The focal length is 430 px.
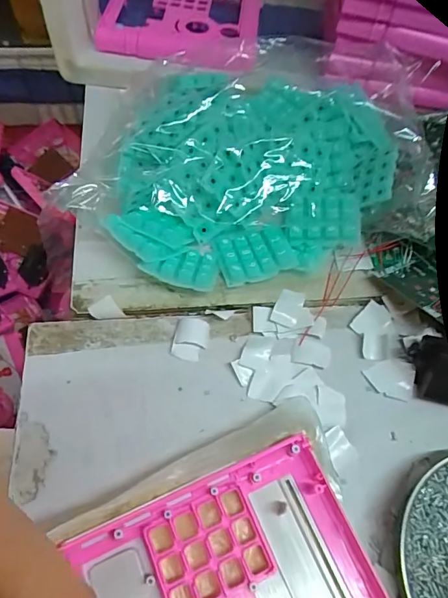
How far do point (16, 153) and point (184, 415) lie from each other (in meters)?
0.76

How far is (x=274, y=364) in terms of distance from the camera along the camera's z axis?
1.066 feet

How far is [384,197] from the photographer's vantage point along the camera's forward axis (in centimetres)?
35.5

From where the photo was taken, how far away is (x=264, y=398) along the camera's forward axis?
1.025 feet

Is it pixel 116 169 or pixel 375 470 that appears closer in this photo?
pixel 375 470

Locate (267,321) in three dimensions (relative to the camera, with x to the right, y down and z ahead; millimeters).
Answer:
(34, 17, 339)

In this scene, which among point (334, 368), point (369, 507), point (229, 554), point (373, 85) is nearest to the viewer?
point (229, 554)

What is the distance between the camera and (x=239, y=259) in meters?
0.34

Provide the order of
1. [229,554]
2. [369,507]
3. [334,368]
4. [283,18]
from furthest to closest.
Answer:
[283,18]
[334,368]
[369,507]
[229,554]

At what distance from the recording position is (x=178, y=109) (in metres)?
0.37

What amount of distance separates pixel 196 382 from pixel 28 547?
0.546 ft

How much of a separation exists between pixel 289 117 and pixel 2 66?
75.1 cm

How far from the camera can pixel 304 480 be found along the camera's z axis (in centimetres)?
26.1

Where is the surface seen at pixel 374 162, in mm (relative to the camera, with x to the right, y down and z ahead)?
(131, -118, 375)

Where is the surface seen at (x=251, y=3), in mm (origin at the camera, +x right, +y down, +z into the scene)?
(32, -340, 499)

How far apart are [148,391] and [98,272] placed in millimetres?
103

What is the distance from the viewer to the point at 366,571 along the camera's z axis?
9.50 inches

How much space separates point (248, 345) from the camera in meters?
0.33

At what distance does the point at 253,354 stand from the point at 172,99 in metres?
0.23

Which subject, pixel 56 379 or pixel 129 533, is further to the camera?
pixel 56 379

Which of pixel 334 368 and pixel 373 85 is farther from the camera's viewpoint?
pixel 373 85

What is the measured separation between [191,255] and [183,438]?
139mm

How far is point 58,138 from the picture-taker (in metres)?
0.86
